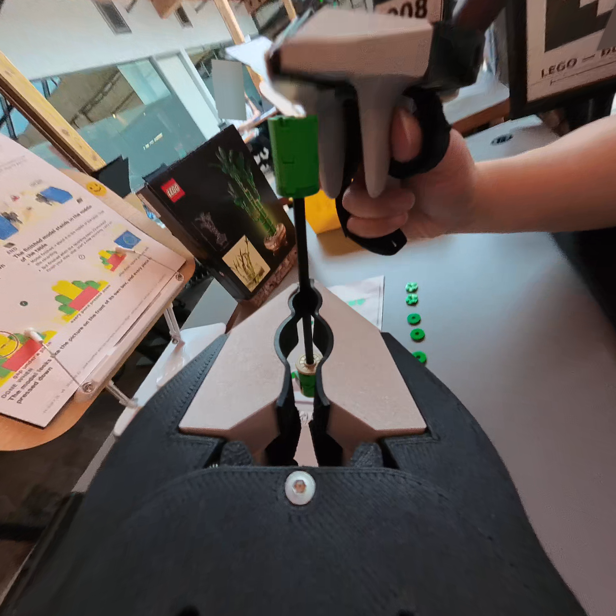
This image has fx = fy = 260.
| the surface at x=88, y=38 camera depth | 386.5 cm. |
| closest to lens, the surface at x=262, y=556 or the surface at x=377, y=93 | The surface at x=262, y=556. |
| far object the surface at x=257, y=61 vs the surface at x=47, y=405 | The surface at x=257, y=61. |
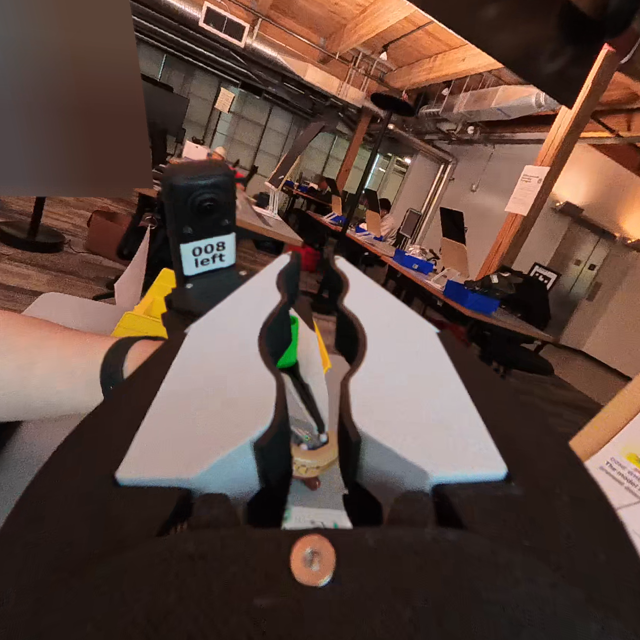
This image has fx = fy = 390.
| the surface at x=329, y=320 camera depth | 357.7 cm. |
| closest to lens, the surface at x=639, y=131 or the surface at x=552, y=46 | The surface at x=552, y=46. |
| far object the surface at x=27, y=451 vs the surface at x=406, y=491 | The surface at x=27, y=451. |
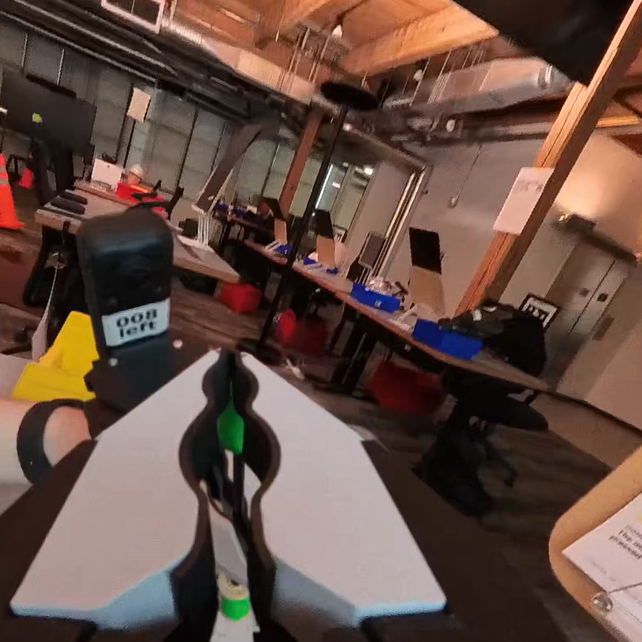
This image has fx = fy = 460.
| the surface at x=548, y=580 camera depth | 213.2 cm. |
| closest to lens, the surface at x=295, y=421 or the surface at x=638, y=577 | The surface at x=295, y=421. |
| far object the surface at x=634, y=591 vs the surface at x=596, y=34 | The surface at x=596, y=34. |
